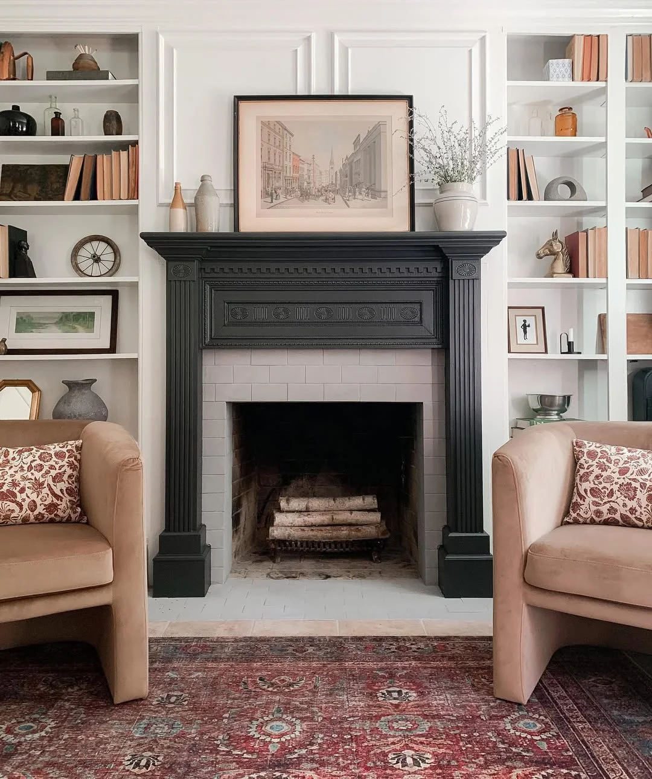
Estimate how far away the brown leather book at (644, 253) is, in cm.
306.8
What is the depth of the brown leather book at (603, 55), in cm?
301.4
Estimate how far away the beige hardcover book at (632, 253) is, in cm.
306.4
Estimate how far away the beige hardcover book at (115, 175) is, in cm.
299.0
